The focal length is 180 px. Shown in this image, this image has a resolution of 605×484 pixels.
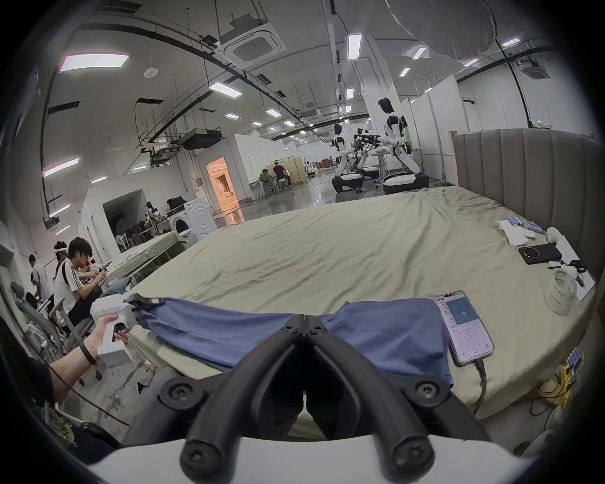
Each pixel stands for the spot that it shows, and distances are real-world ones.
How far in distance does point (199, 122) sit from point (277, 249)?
30.279ft

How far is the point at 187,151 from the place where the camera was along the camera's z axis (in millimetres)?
6436

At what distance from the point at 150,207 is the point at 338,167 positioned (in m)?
5.901

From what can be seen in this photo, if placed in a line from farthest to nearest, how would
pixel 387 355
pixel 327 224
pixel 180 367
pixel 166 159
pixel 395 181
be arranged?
1. pixel 166 159
2. pixel 395 181
3. pixel 327 224
4. pixel 180 367
5. pixel 387 355

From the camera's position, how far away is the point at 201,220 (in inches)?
109.37

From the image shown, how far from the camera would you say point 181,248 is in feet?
6.385

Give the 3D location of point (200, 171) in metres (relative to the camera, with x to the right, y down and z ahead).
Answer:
(-4.860, -3.386, 7.247)

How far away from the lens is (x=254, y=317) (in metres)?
0.339

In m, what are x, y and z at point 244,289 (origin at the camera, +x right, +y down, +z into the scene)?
(-0.167, 0.135, 0.486)

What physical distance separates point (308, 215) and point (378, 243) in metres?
0.578

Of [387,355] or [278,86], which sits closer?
[387,355]

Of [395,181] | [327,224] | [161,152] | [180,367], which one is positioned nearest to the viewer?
[180,367]

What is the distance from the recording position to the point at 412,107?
2.756 metres

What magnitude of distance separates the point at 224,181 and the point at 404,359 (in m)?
8.887

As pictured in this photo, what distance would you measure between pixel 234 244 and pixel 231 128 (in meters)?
9.527

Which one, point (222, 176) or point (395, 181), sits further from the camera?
point (222, 176)

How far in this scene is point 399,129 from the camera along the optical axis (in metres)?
1.896

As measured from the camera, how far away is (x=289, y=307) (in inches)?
14.81

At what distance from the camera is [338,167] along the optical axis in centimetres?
383.5

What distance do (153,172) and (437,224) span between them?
8828mm

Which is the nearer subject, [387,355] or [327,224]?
[387,355]

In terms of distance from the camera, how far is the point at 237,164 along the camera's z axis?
6.994m

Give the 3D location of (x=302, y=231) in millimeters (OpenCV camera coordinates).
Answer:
(1, -49, 816)
